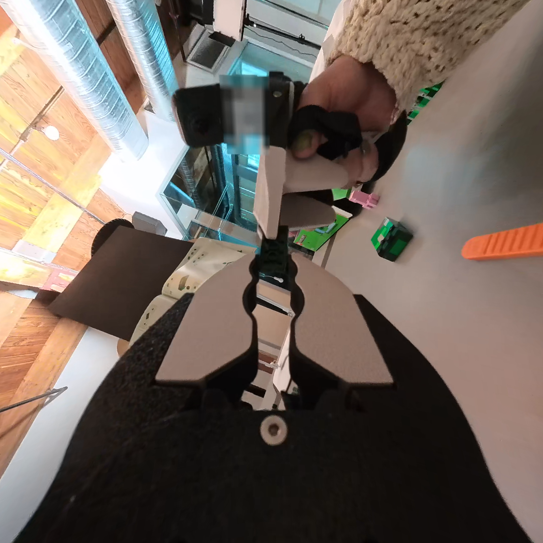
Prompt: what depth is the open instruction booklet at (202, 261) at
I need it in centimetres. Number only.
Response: 57.8

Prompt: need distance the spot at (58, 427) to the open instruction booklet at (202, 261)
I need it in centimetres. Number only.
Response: 447.2

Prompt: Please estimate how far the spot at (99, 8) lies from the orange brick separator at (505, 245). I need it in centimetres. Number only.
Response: 408.8

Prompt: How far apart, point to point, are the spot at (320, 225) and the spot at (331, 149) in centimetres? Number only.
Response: 5.2

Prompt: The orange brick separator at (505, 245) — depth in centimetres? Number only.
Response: 12.5

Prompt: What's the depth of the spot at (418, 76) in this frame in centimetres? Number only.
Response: 15.9

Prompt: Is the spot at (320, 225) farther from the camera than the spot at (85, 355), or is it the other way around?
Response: spot at (85, 355)

